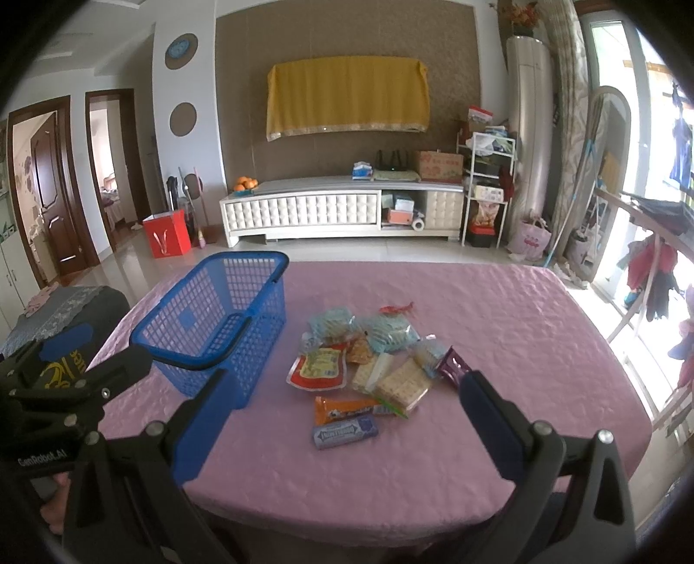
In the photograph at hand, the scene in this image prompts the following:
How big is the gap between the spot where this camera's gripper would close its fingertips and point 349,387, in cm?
25.0

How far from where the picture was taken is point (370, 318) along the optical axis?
0.48 metres

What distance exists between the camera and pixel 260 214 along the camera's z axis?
67.66 inches

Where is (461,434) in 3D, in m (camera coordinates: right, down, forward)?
(0.148, 0.181, 0.290)

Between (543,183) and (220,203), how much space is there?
233.0 centimetres

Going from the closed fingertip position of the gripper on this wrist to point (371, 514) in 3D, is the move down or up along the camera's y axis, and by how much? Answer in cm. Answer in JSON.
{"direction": "down", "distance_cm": 20.0}

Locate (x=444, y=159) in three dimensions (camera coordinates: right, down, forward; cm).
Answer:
(63.8, -90.0, 151.6)

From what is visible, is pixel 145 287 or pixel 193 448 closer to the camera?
pixel 193 448

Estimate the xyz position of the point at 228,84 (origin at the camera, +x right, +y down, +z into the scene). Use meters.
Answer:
(-0.930, -1.642, 1.415)

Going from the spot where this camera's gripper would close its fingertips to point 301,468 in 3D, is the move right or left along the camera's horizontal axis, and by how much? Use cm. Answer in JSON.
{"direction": "left", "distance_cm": 5.6}

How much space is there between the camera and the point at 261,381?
372 millimetres

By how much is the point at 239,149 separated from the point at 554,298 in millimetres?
2185

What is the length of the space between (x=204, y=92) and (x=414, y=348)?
7.632 feet

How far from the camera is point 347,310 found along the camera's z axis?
17.88 inches

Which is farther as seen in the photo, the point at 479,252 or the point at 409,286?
the point at 479,252

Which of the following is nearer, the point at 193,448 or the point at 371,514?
the point at 193,448

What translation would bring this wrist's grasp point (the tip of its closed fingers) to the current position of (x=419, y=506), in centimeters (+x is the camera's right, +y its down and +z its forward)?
(7.7, 19.7, 8.7)

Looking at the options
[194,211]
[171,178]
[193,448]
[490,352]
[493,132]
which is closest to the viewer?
[193,448]

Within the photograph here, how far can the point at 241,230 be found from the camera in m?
1.79

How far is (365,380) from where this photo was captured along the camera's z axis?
14.00 inches

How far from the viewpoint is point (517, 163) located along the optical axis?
1395 millimetres

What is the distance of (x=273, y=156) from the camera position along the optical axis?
1791 mm

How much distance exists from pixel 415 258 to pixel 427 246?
0.698 feet

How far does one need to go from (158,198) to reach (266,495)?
358.9 centimetres

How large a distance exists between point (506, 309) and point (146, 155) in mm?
3775

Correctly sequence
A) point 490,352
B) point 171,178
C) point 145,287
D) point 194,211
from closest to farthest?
point 490,352 → point 145,287 → point 171,178 → point 194,211

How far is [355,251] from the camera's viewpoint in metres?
1.70
